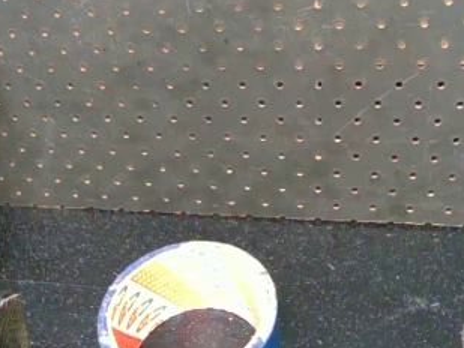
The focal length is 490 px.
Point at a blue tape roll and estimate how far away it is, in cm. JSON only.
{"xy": [197, 273], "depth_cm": 27.3}
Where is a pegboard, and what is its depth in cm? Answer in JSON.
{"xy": [421, 51], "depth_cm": 31.1}
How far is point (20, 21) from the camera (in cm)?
35.1
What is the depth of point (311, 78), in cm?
32.9
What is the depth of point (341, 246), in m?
0.34
